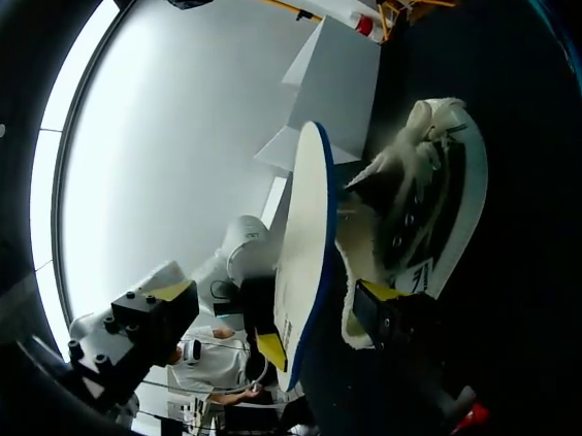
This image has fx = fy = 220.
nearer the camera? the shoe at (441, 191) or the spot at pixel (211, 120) the shoe at (441, 191)
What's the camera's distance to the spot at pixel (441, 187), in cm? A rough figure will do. 14 centimetres
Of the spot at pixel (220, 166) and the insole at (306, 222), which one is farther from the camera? the spot at pixel (220, 166)
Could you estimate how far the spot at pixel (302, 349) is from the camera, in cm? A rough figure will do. 13 centimetres
